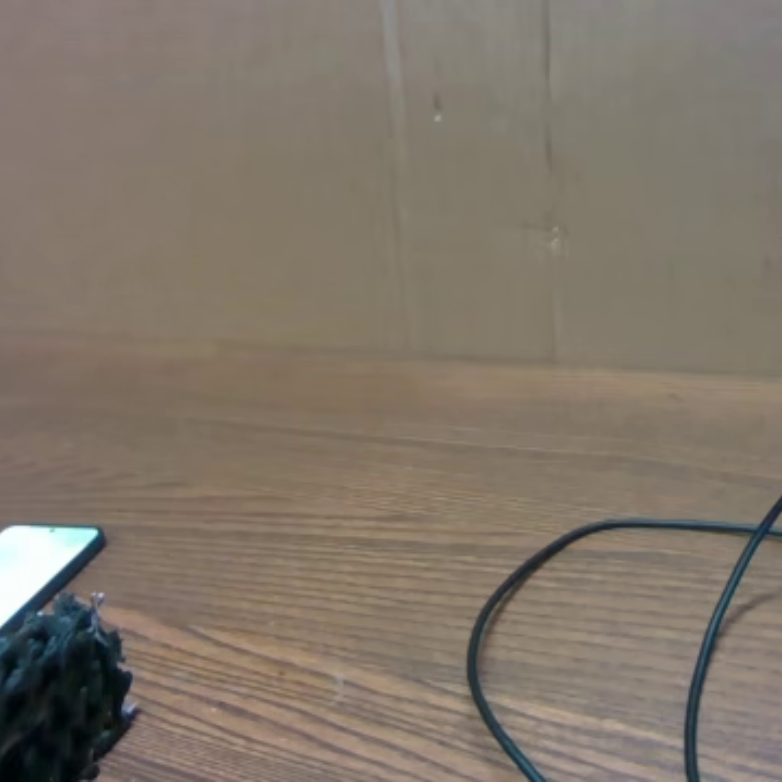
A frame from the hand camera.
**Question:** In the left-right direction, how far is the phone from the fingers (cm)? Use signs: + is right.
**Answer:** -27.3

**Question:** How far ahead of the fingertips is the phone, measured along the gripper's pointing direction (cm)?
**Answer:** 25.2

